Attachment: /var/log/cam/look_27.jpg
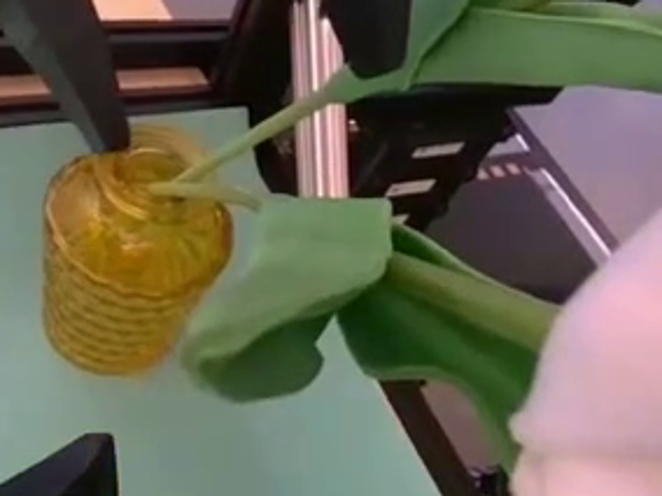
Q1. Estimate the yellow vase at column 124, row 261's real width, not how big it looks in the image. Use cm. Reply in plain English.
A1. I'd estimate 7.0 cm.

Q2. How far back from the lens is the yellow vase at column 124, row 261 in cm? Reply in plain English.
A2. The depth is 27.2 cm.

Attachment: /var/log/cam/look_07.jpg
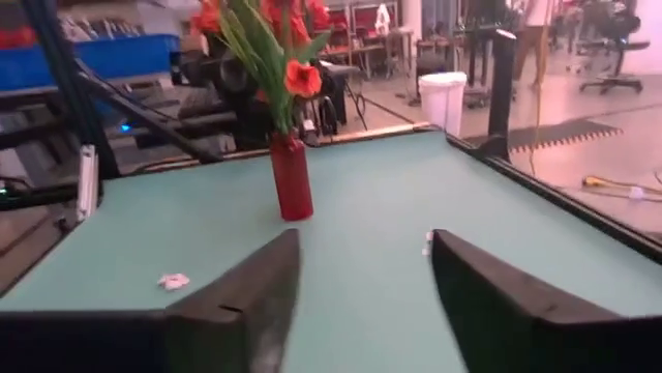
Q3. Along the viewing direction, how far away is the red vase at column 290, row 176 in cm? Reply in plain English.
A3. 48.2 cm from the camera.

